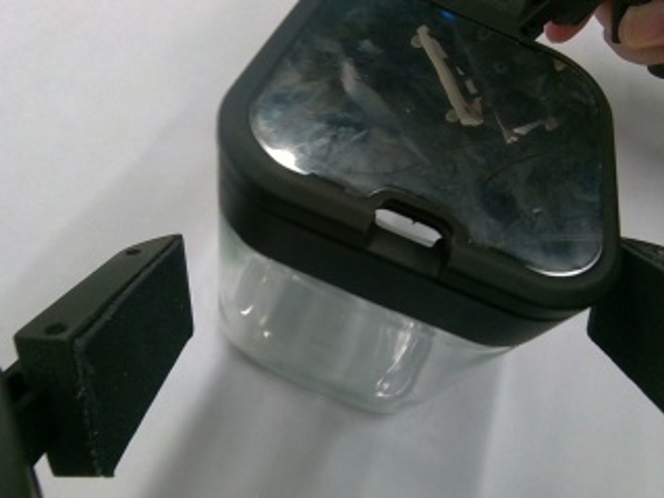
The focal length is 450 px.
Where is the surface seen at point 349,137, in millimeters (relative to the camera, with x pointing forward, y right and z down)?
(82, 3, -20)

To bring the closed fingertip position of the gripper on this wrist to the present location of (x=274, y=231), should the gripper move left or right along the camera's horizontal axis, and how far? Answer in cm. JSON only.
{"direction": "left", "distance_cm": 2.3}

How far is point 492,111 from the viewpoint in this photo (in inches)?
3.70

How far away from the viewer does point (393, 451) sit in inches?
5.27

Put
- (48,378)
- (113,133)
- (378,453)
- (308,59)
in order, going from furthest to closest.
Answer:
(113,133)
(378,453)
(308,59)
(48,378)

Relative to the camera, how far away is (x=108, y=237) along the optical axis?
15.2 centimetres

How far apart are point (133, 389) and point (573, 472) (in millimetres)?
138

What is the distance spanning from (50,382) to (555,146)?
0.099 metres

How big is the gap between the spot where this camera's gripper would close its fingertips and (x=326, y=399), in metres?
0.054

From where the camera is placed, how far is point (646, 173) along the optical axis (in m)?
0.235

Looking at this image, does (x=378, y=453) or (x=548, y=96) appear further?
(x=378, y=453)

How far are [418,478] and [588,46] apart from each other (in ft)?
0.978

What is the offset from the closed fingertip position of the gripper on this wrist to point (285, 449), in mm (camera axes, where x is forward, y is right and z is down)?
(17, -26, 55)

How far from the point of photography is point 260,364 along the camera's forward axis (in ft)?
0.451

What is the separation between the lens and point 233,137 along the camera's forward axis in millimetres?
77

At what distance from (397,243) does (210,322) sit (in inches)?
3.45

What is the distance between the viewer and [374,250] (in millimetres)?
74

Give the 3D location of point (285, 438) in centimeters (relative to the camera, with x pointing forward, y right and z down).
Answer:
(13.0, -1.3, 5.5)

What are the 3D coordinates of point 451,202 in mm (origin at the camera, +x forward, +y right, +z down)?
(78, 21, -8)

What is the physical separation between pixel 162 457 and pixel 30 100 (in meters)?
0.144

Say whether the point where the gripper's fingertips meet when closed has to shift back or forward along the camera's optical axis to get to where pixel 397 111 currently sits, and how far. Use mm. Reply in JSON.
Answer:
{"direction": "back", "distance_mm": 23}

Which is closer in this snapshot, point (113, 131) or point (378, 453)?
point (378, 453)

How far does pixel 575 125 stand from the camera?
0.320ft

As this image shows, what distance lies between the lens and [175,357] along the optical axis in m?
0.091

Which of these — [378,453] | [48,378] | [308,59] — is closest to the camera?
[48,378]

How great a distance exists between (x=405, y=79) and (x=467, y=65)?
1.8 centimetres

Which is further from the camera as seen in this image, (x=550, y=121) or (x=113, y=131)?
(x=113, y=131)
